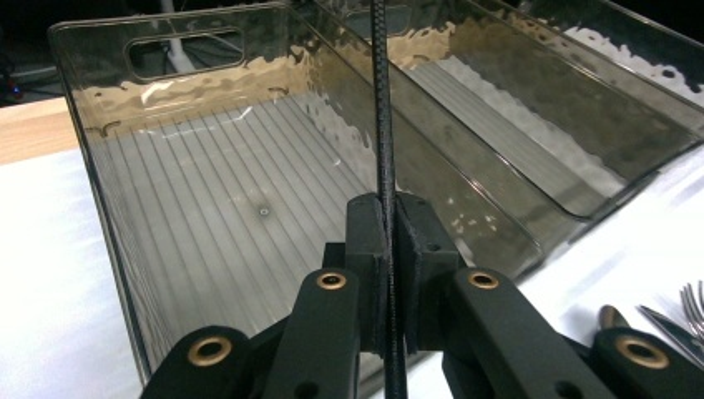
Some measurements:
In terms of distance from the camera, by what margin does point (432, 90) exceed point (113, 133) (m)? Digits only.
0.109
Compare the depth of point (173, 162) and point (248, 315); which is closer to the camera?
point (248, 315)
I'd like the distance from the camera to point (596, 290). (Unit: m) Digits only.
0.241
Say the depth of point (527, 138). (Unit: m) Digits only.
0.342
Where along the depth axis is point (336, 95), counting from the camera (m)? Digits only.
0.263
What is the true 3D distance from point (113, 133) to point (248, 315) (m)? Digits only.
0.179
